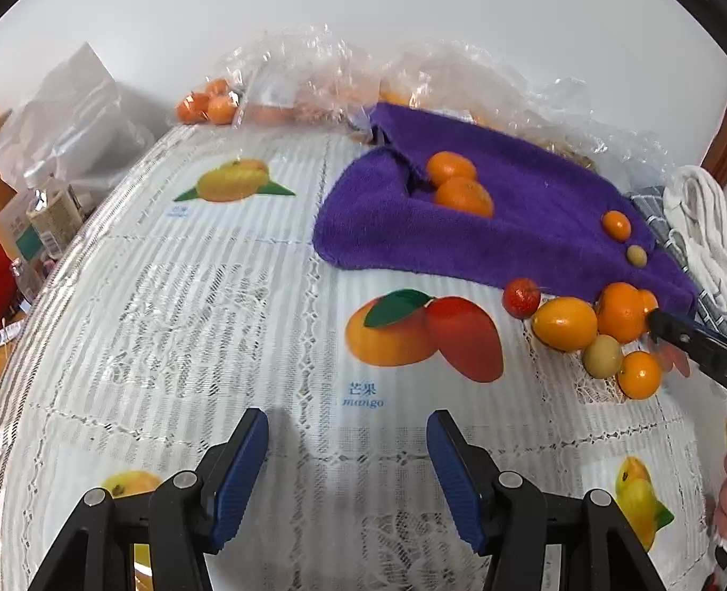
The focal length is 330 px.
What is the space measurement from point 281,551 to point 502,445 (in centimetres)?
10.2

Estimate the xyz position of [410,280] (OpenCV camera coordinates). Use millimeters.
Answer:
(26, -8, 181)

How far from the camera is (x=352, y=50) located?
303 millimetres

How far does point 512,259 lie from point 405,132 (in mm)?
193

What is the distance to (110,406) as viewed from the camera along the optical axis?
106 mm

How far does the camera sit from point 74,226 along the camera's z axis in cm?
25.1

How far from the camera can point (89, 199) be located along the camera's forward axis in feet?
0.96

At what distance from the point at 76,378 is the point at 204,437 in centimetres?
7.7

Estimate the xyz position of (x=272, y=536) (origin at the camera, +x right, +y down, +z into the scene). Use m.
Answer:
(-0.032, 0.084, 0.089)

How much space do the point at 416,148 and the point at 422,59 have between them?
0.457 feet

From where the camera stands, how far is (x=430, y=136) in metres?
0.31

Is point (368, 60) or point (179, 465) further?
point (368, 60)

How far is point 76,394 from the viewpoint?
103 millimetres

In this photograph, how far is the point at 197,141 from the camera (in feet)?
0.88

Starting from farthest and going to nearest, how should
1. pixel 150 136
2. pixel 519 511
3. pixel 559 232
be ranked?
pixel 150 136 > pixel 559 232 > pixel 519 511

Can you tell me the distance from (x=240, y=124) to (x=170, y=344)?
26.6cm

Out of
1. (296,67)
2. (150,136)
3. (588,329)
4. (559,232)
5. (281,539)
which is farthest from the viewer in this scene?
(150,136)

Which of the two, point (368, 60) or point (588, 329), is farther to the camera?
point (368, 60)

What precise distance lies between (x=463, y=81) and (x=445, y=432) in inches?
15.45

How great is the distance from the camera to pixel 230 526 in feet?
0.20

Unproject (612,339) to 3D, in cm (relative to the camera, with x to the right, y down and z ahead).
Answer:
(14.8, 2.1, 15.2)

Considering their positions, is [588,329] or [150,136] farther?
[150,136]

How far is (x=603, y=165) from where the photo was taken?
371 mm
